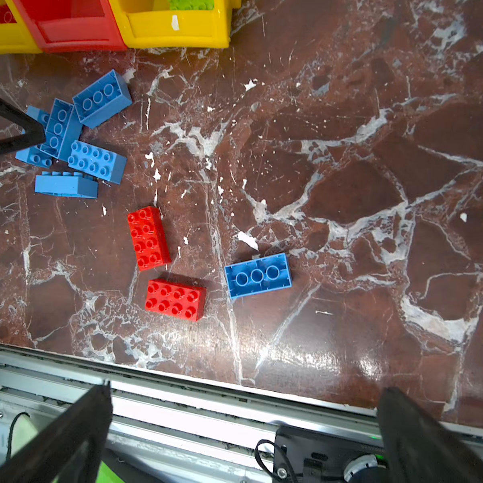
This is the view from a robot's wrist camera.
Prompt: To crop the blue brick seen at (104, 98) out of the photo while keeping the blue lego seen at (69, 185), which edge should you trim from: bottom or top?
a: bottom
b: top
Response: b

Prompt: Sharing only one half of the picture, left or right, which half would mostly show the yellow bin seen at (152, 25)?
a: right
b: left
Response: b

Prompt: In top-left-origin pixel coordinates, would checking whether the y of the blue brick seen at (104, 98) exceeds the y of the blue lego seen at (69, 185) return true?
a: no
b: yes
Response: a

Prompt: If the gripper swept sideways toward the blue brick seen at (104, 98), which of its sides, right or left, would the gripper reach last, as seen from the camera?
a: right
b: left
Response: b

